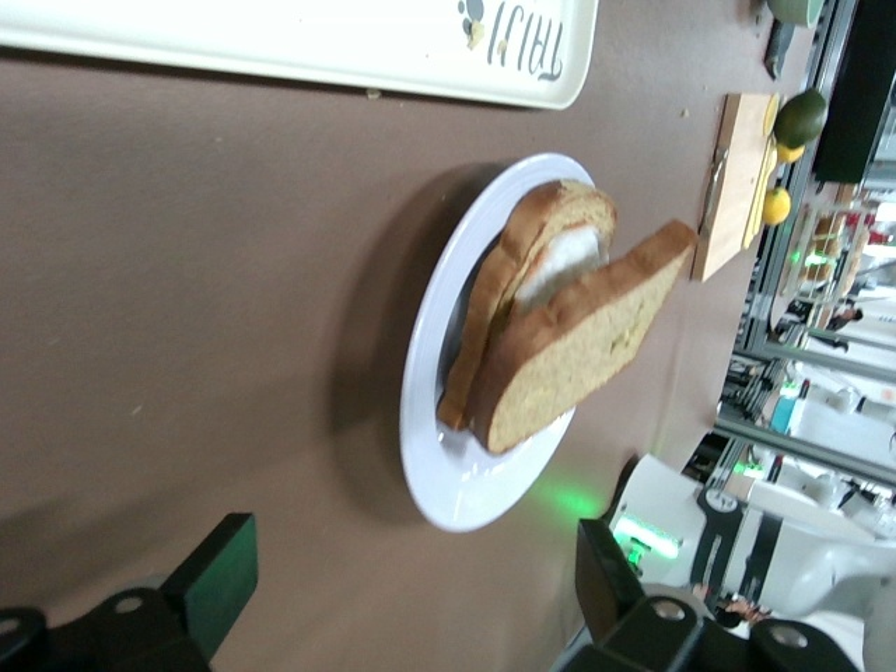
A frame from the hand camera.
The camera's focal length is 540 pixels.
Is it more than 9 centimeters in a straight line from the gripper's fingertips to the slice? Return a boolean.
True
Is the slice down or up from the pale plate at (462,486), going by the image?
up
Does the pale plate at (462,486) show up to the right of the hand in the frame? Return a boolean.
True
